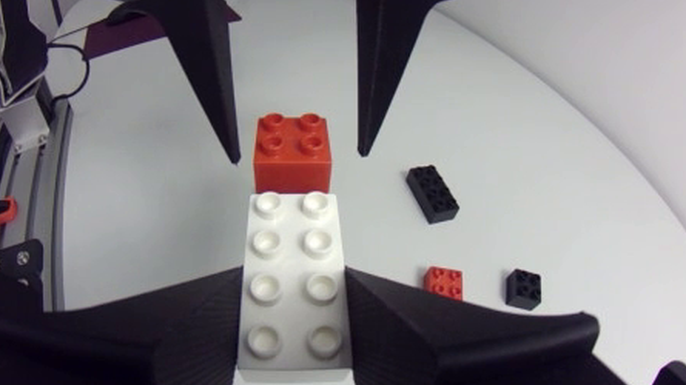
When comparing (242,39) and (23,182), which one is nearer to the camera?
(23,182)

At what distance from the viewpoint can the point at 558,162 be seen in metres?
0.459

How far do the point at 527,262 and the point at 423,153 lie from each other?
0.600 ft

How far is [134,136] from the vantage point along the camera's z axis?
1.263ft

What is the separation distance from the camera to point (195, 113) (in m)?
0.428

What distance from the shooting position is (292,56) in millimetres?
560

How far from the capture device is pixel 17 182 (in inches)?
10.27

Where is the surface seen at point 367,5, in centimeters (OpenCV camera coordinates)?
(1.1, -7.0, 11.9)

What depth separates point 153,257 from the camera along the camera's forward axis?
11.12 inches

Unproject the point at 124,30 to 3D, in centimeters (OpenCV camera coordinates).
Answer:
(-48.0, -36.8, 61.3)

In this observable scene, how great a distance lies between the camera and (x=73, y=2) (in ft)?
5.958

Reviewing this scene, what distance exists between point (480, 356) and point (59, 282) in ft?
1.119

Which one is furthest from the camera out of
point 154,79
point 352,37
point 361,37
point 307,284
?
point 352,37

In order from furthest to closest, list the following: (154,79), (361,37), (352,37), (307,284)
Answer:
1. (352,37)
2. (154,79)
3. (361,37)
4. (307,284)

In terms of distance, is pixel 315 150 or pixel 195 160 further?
pixel 195 160

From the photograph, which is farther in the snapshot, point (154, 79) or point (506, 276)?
point (154, 79)

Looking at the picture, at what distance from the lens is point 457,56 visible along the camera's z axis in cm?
64.7

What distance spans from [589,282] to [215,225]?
416 millimetres

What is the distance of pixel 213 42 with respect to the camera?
11.4cm

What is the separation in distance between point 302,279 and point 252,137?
327mm

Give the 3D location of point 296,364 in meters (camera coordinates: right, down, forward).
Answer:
(-0.012, 0.049, 0.091)

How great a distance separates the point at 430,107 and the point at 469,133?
0.072m

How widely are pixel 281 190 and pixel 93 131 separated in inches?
15.43
